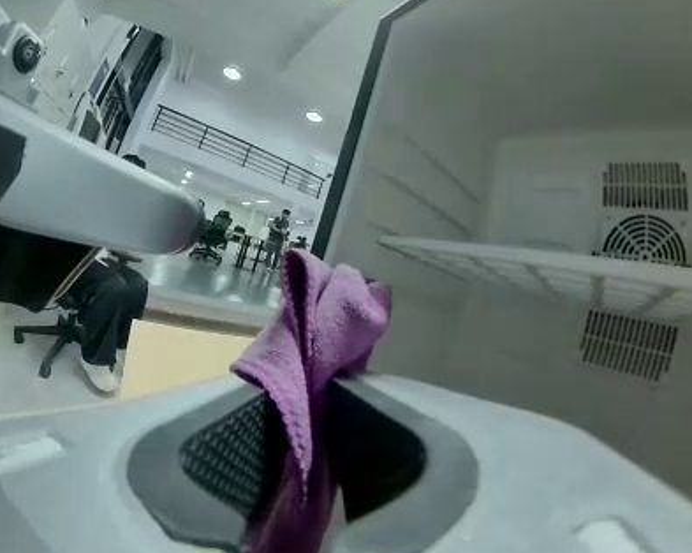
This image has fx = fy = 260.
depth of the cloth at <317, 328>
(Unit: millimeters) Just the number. 96
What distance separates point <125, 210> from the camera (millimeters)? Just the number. 61
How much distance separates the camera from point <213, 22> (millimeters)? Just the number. 1555
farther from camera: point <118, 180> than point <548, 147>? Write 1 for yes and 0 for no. 0
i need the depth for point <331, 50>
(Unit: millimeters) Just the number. 1792
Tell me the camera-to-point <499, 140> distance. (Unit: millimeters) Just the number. 293
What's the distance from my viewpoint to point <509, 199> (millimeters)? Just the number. 291
